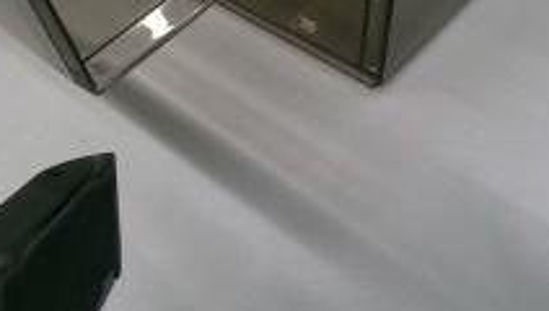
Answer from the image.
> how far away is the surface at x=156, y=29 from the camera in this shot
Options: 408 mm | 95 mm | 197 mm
95 mm
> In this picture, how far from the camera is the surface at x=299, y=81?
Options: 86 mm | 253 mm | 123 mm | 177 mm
177 mm
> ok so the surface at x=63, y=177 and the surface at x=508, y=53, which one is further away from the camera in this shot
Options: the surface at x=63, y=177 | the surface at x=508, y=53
the surface at x=508, y=53
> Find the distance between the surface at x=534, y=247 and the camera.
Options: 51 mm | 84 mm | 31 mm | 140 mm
140 mm
